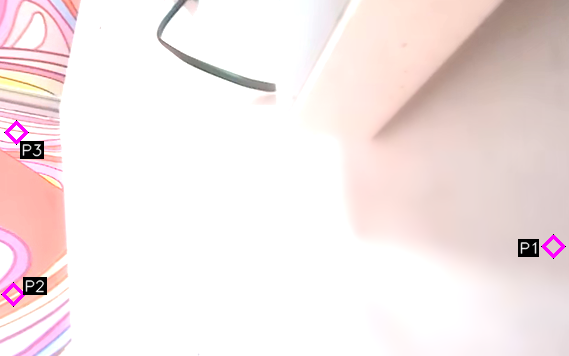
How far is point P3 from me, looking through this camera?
80.0cm
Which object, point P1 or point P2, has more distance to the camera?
Point P2
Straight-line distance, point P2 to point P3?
40.6cm
